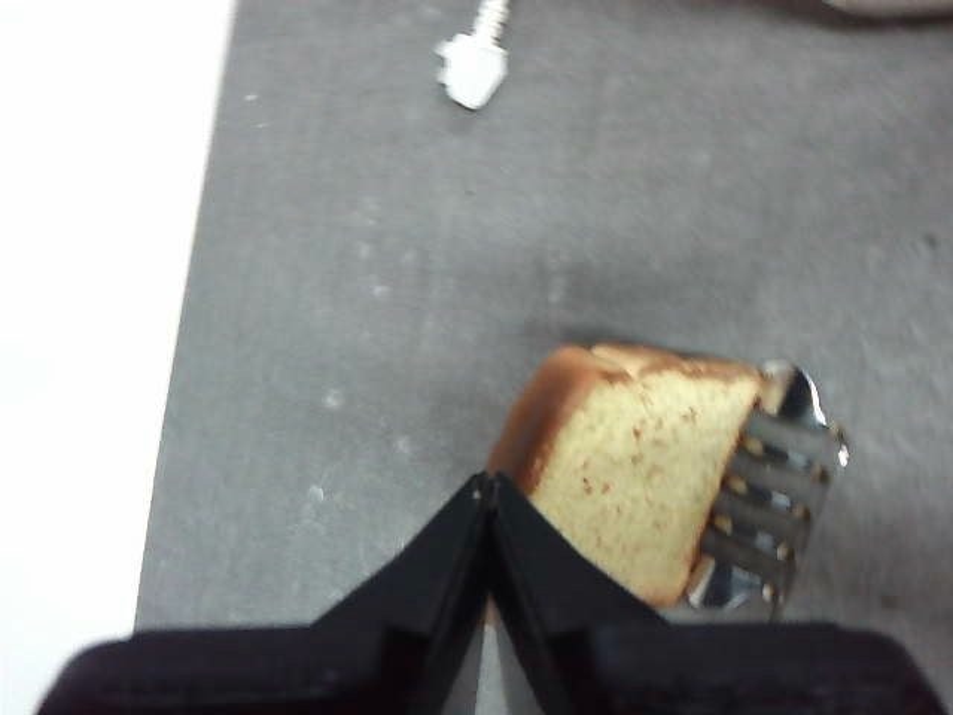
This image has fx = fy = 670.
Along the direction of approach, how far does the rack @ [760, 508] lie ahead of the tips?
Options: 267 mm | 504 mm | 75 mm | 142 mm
142 mm
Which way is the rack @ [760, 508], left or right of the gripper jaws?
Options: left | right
right
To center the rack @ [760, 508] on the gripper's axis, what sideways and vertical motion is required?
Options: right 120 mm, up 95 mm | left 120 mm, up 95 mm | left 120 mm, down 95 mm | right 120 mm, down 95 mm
right 120 mm, down 95 mm
